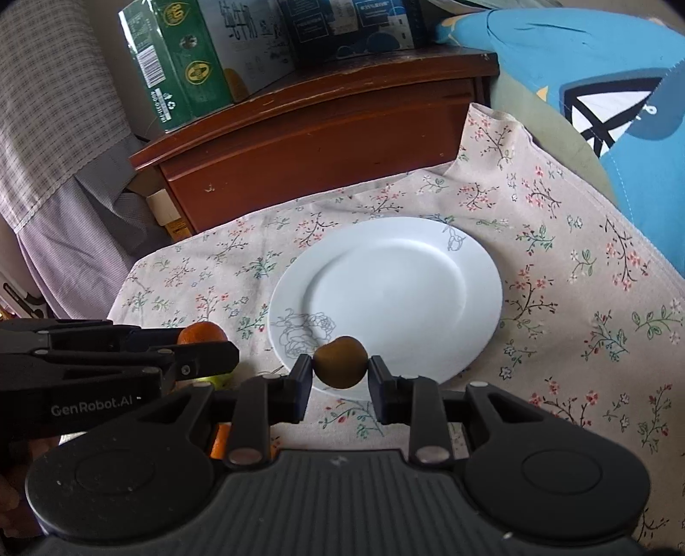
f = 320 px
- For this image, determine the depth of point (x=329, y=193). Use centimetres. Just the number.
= 41.7
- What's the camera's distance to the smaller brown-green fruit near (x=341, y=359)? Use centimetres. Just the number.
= 13.8
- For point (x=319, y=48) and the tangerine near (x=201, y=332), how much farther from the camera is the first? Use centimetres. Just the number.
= 29.4
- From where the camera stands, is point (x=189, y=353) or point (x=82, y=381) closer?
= point (x=82, y=381)
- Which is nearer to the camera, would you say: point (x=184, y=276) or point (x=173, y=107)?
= point (x=173, y=107)
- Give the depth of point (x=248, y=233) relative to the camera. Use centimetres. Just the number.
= 41.6
